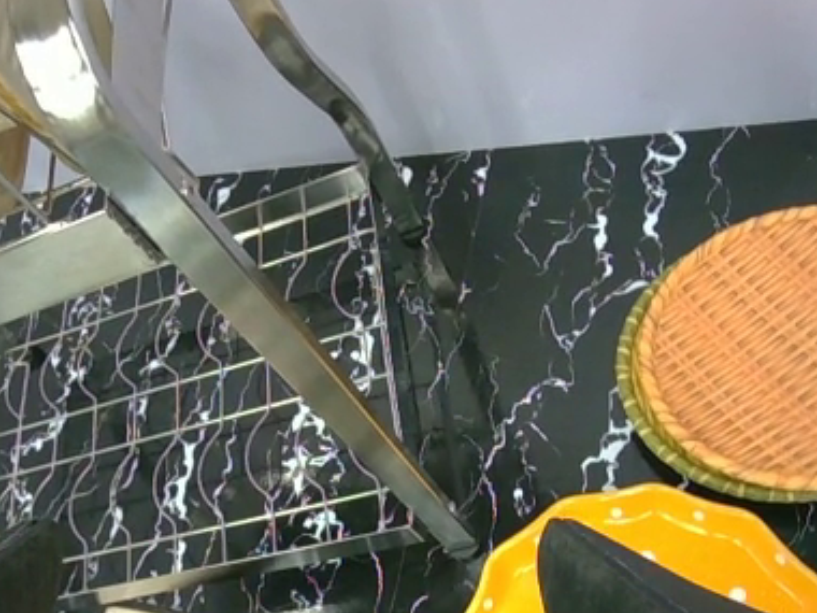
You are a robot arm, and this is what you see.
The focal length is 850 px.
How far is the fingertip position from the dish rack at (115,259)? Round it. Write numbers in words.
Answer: Six inches
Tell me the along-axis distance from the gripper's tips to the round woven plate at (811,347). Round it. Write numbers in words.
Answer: Ten inches
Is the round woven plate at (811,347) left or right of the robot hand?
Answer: Right
